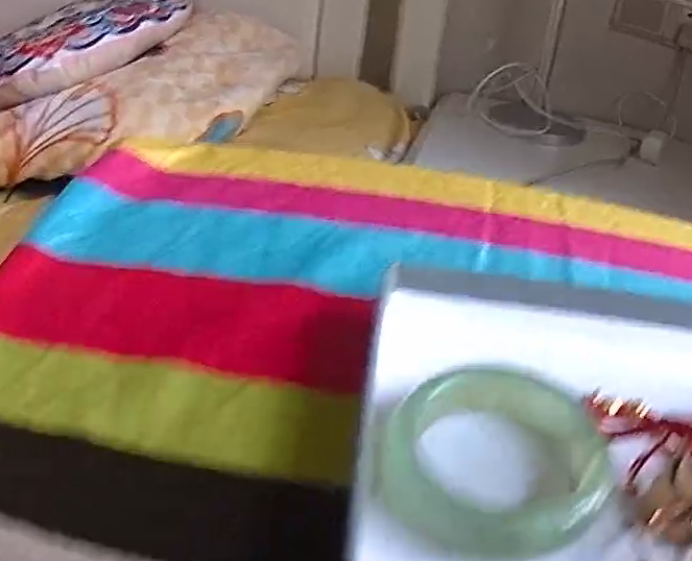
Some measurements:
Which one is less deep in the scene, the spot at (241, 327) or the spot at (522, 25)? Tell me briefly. Should be the spot at (241, 327).
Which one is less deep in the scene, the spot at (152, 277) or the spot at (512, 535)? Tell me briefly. Should be the spot at (512, 535).
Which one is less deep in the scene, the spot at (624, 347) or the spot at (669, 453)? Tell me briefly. Should be the spot at (669, 453).
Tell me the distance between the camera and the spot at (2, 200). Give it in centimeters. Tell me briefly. Around 75.5 cm.
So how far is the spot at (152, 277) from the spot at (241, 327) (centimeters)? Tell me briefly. About 6.4 cm apart.
